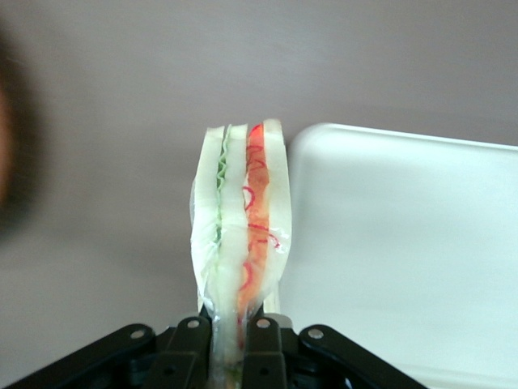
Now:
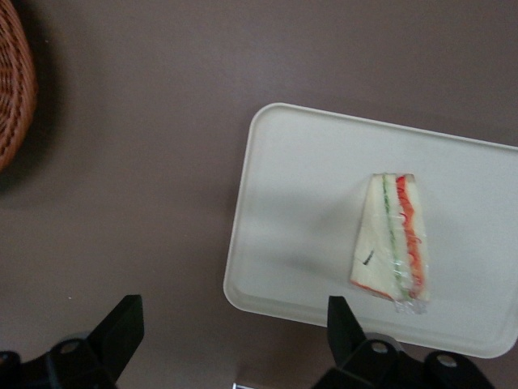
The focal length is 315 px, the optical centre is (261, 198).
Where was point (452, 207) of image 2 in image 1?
out of view
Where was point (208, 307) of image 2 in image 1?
hidden
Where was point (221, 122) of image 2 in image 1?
hidden
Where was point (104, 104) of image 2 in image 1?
[100, 139]
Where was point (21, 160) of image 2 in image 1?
[2, 214]
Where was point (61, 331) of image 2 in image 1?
out of view
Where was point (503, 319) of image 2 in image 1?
out of view
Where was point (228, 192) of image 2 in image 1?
hidden
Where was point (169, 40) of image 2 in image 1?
[177, 49]
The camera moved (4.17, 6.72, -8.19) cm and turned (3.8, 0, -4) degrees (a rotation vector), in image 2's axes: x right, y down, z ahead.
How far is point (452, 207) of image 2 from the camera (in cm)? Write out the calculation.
Match in image 1: out of view, so can't triangulate
Depth by eye ≈ 37.5 cm
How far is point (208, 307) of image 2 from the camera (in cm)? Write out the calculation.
Match in image 1: hidden, so can't triangulate
Depth by eye ≈ 43.1 cm
